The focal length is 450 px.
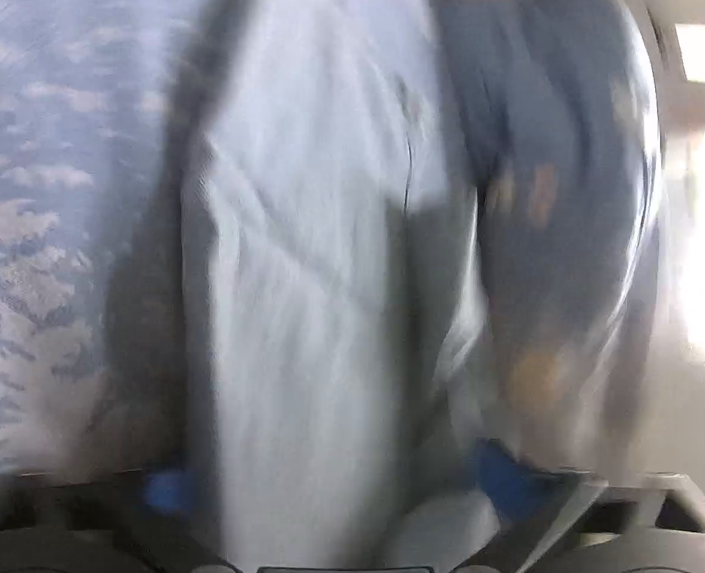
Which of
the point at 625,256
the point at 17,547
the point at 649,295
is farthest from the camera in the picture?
the point at 649,295

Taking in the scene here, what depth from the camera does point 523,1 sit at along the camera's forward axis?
1.827 ft

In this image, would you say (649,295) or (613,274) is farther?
(649,295)

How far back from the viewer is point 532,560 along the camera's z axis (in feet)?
0.193

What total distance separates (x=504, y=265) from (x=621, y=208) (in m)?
0.176

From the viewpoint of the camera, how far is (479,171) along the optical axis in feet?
1.664

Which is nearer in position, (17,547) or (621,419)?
(17,547)

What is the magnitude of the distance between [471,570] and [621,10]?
80.7 centimetres

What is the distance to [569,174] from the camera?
49.7 cm

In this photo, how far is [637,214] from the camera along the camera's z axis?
0.493 metres

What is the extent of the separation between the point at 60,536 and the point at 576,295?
54.9cm

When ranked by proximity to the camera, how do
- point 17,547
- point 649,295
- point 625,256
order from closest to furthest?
point 17,547, point 625,256, point 649,295

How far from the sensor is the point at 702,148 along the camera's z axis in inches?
30.94

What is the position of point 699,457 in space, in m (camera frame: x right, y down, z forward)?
(0.969, 0.433, 0.903)

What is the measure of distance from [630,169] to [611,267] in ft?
0.439

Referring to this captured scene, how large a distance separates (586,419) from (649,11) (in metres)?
1.083

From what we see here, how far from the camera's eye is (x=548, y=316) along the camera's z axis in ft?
1.650

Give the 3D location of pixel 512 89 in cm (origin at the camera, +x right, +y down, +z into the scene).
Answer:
(20.0, -25.4, 50.8)

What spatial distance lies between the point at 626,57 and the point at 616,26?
64 mm

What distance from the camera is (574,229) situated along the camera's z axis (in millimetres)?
496

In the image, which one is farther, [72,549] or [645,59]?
[645,59]

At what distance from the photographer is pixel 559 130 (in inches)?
19.66

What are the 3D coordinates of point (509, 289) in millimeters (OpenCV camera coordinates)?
(187, 1, 517)
